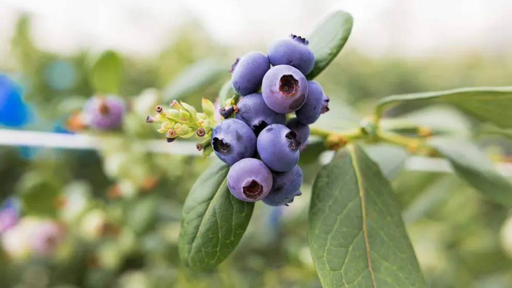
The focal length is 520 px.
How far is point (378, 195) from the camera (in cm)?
19.8
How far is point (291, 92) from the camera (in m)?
0.16
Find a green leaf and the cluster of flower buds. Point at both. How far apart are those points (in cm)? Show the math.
Green leaf: at (212, 220), depth ≈ 18.3 cm
Cluster of flower buds: at (186, 122), depth ≈ 16.9 cm
Offset across the image ≈ 3.5 cm
Depth offset = 18.3 − 16.9 = 1.4 cm
Distance = √(offset across the image² + depth offset²) = √(3.5² + 1.4²) = 3.8 cm
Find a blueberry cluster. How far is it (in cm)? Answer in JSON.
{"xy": [267, 121], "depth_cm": 16.7}
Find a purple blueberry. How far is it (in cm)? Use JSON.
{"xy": [257, 113], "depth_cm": 16.6}
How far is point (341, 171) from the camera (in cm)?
20.2
